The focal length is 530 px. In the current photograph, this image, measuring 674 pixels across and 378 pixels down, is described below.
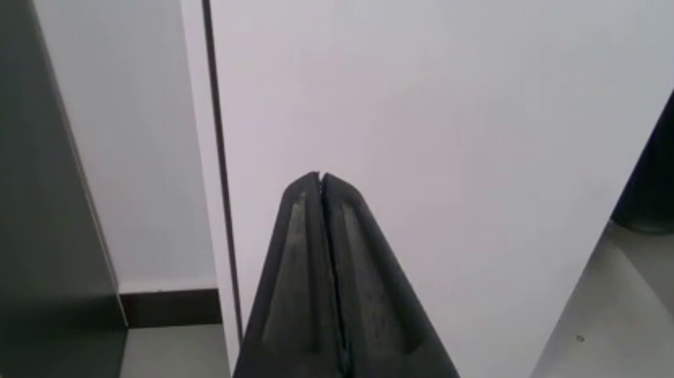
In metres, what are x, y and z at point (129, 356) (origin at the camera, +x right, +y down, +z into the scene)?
(-0.267, 0.214, 0.660)

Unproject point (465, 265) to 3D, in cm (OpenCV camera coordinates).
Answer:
(7.6, 4.7, 34.0)

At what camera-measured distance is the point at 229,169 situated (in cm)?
26.8

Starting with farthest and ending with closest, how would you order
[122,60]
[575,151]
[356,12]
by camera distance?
[122,60]
[575,151]
[356,12]

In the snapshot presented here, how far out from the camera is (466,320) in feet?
1.24

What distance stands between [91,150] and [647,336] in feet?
1.92

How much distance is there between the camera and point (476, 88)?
0.864ft

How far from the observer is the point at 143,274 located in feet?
2.12

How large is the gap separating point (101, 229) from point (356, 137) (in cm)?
42.7

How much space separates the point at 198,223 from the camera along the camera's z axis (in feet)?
2.00

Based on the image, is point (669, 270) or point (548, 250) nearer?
point (548, 250)

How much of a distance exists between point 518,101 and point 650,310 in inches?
17.08

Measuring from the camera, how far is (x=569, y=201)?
319 millimetres

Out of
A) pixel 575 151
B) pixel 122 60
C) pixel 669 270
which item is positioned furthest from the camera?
pixel 669 270

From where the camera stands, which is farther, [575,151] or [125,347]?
[125,347]

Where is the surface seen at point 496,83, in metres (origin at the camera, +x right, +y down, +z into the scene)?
(0.072, -0.048, 0.263)

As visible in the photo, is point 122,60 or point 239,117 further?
point 122,60

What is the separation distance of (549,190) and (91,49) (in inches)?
15.30

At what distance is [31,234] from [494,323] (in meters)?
0.36

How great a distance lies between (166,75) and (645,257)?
21.20 inches

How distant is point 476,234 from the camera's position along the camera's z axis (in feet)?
1.06

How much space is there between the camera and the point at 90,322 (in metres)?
0.54

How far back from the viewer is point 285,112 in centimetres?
25.4
